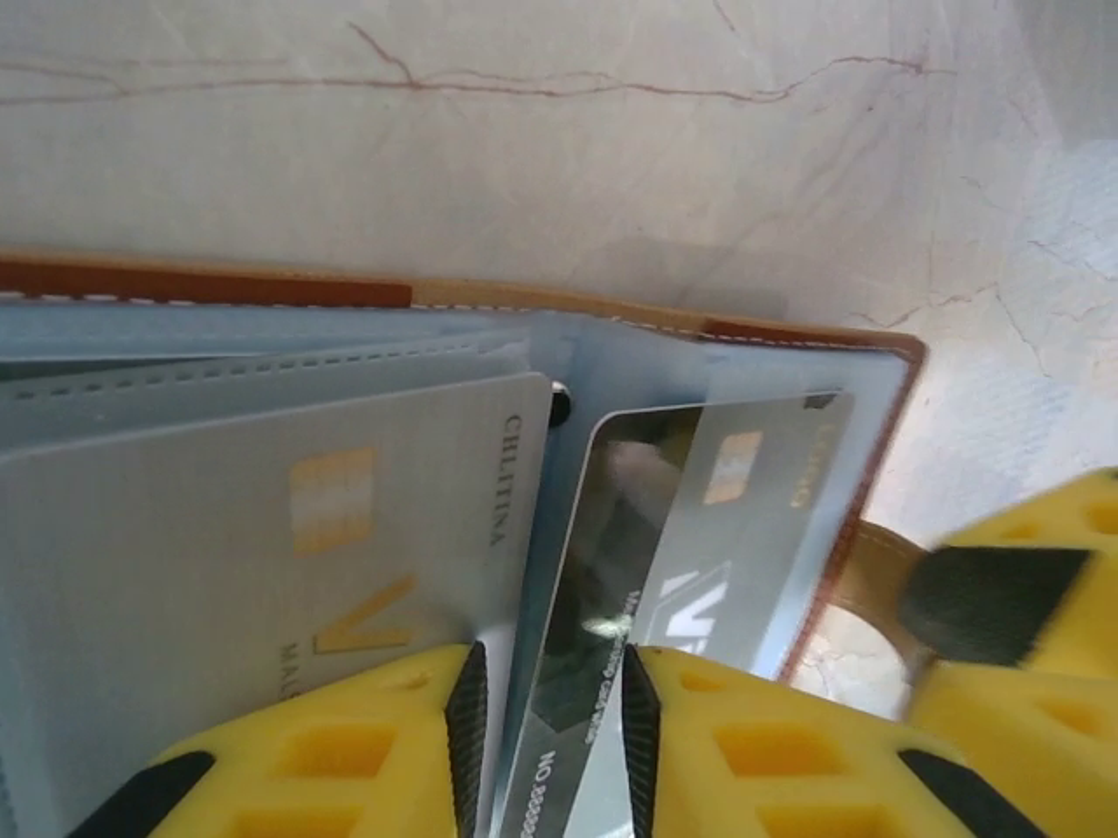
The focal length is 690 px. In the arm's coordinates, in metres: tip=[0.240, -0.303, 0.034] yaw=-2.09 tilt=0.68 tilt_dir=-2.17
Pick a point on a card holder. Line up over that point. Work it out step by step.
Card holder: pixel (629, 369)
Going straight down, the gripper lands at: (551, 677)
Offset right in the image: about 0.013 m
Offset up in the image: about 0.041 m
Image right, in the arm's axes = (cos(yaw), sin(yaw)) = (cos(-2.09), sin(-2.09)) = (-0.496, -0.868)
Image up, in the arm's axes = (-sin(yaw), cos(yaw)) = (0.868, -0.496)
Move = offset right * image right + offset up * image up = 0.013 * (-0.496, -0.868) + 0.041 * (0.868, -0.496) = (0.029, -0.032) m
Target = tip + move = (0.240, -0.303) + (0.029, -0.032) = (0.269, -0.335) m
Length of the move = sqrt(0.029^2 + (-0.032)^2) = 0.043 m
Already lined up (within 0.02 m)? 0.043 >= 0.02, so no
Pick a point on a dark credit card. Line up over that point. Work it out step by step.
Dark credit card: pixel (568, 742)
Going straight down, the gripper lands at: (551, 677)
Offset right in the image: about 0.004 m
Offset up in the image: about -0.017 m
Image right, in the arm's axes = (cos(yaw), sin(yaw)) = (cos(-2.09), sin(-2.09)) = (-0.496, -0.868)
Image up, in the arm's axes = (-sin(yaw), cos(yaw)) = (0.868, -0.496)
Move = offset right * image right + offset up * image up = 0.004 * (-0.496, -0.868) + (-0.017) * (0.868, -0.496) = (-0.017, 0.005) m
Target = tip + move = (0.240, -0.303) + (-0.017, 0.005) = (0.223, -0.298) m
Length of the move = sqrt((-0.017)^2 + 0.005^2) = 0.018 m
Already lined up (within 0.02 m)? 0.018 < 0.02, so yes
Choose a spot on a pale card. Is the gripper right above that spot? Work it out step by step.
Pale card: pixel (262, 559)
Going straight down, the gripper lands at: (551, 677)
Offset right in the image: about -0.030 m
Offset up in the image: about 0.032 m
Image right, in the arm's axes = (cos(yaw), sin(yaw)) = (cos(-2.09), sin(-2.09)) = (-0.496, -0.868)
Image up, in the arm's axes = (-sin(yaw), cos(yaw)) = (0.868, -0.496)
Move = offset right * image right + offset up * image up = -0.030 * (-0.496, -0.868) + 0.032 * (0.868, -0.496) = (0.043, 0.010) m
Target = tip + move = (0.240, -0.303) + (0.043, 0.010) = (0.283, -0.293) m
Length of the move = sqrt(0.043^2 + 0.010^2) = 0.044 m
Lined up (within 0.02 m)? 0.044 >= 0.02, so no
